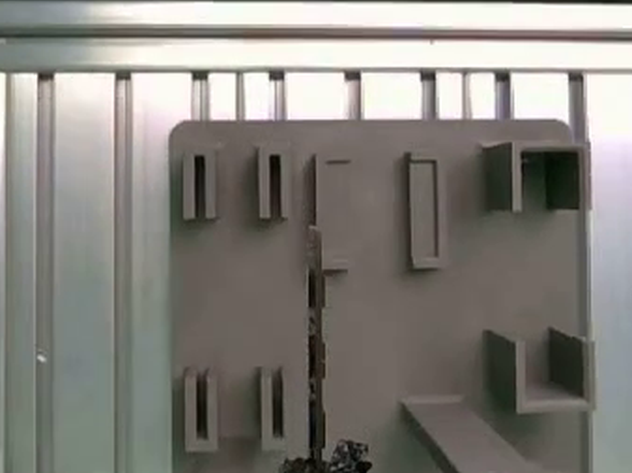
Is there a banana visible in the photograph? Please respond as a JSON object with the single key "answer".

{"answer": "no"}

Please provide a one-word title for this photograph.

Fixture

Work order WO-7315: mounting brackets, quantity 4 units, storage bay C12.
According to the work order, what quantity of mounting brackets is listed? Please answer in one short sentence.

The work order lists a quantity of 4 units.

How far is it from point [518, 157] over to the grey moulded fixture plate at pixel [386, 341]? Answer in a sentence.

The vector from point [518, 157] to the grey moulded fixture plate at pixel [386, 341] has a length of 11.3 cm.

is the camera less than 55 cm away from the grey moulded fixture plate at pixel [386, 341]

yes

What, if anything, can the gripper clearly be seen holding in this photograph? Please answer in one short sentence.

The gripper cannot clearly be seen holding anything.

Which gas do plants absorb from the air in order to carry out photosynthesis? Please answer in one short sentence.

Plants absorb carbon dioxide from the air for photosynthesis.

